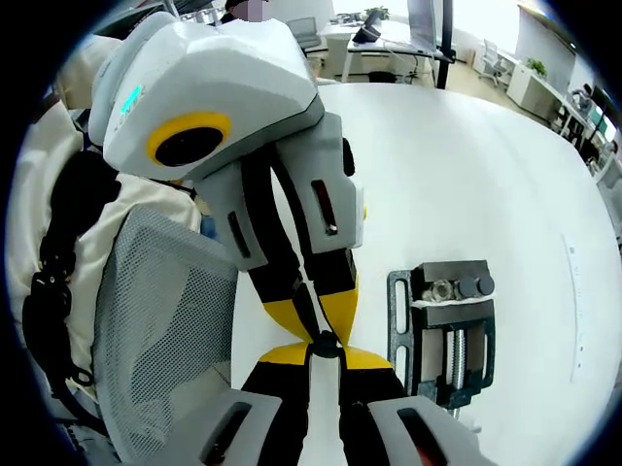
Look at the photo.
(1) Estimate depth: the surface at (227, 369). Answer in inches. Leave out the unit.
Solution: 10
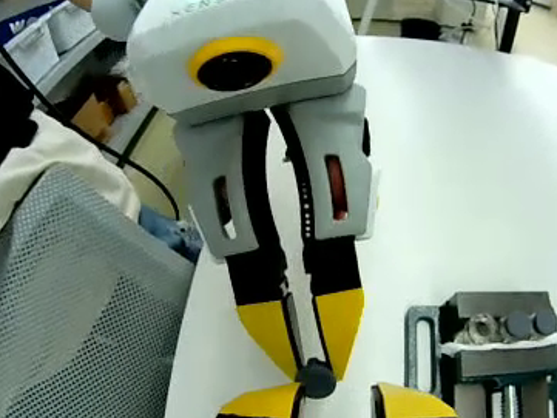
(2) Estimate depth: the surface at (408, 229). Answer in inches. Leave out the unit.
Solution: 11
